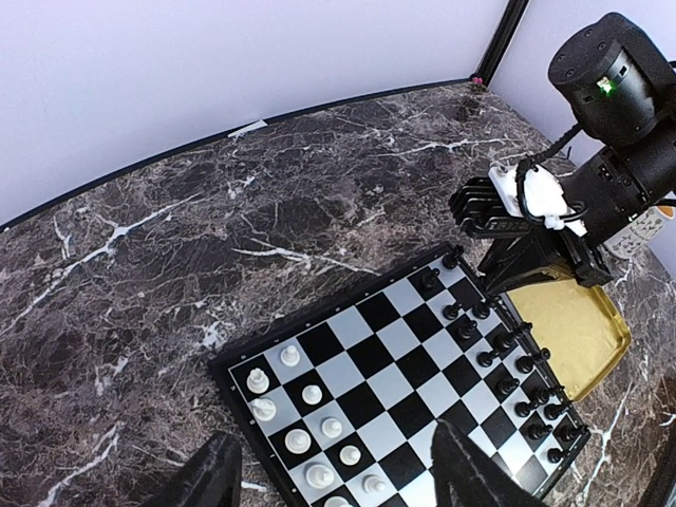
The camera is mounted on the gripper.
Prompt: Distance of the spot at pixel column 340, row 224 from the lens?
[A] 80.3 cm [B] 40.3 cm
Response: B

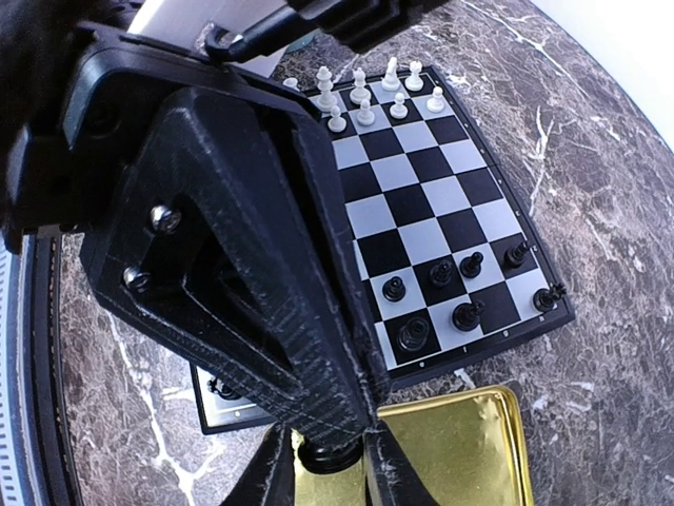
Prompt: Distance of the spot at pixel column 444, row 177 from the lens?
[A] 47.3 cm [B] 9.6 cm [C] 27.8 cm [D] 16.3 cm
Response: C

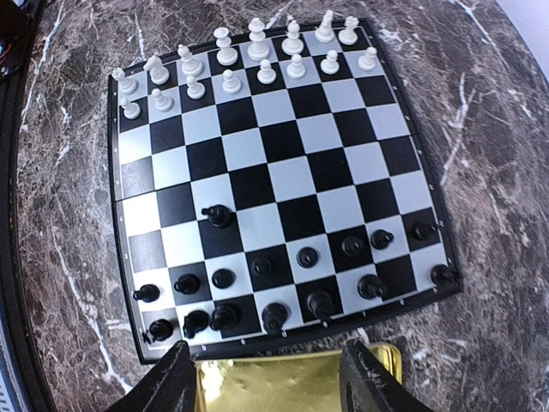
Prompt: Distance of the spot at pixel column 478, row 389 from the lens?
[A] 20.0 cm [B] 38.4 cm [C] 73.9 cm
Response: A

